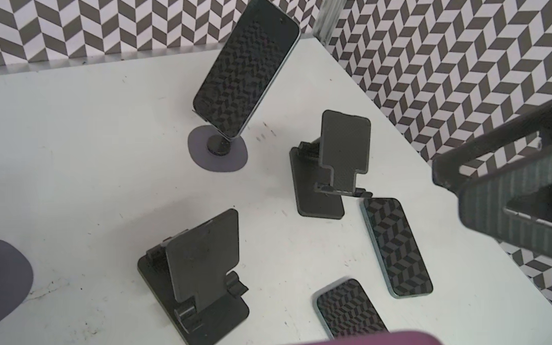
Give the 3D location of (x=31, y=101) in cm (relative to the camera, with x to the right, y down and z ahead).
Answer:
(-30.5, -7.9, 44.4)

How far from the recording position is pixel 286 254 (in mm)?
420

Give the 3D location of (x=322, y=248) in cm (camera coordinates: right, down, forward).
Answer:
(6.4, 9.8, 44.2)

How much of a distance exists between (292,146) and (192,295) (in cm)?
28.8

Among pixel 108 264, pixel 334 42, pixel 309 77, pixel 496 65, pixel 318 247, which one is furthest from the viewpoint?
pixel 334 42

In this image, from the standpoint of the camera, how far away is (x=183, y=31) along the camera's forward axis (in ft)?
2.019

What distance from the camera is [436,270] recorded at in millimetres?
477

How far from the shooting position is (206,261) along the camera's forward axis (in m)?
0.297

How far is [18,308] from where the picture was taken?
303 millimetres

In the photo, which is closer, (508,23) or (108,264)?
(108,264)

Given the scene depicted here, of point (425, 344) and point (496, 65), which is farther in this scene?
point (496, 65)

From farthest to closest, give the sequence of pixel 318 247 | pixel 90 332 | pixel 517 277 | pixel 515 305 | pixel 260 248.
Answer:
1. pixel 517 277
2. pixel 515 305
3. pixel 318 247
4. pixel 260 248
5. pixel 90 332

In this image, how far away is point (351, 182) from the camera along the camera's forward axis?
1.393 ft

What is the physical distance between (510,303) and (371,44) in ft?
1.722

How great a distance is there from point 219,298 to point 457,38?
57.2 cm

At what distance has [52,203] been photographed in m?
0.373

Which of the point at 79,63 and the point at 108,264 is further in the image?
the point at 79,63

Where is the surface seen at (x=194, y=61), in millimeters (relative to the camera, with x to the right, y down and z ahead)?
(-133, -170, 596)

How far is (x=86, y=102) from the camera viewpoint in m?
0.471

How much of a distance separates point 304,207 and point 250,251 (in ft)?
0.339

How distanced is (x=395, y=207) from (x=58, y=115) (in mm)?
478

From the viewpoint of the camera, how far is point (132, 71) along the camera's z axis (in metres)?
0.533

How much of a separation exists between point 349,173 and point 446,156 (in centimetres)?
23.0
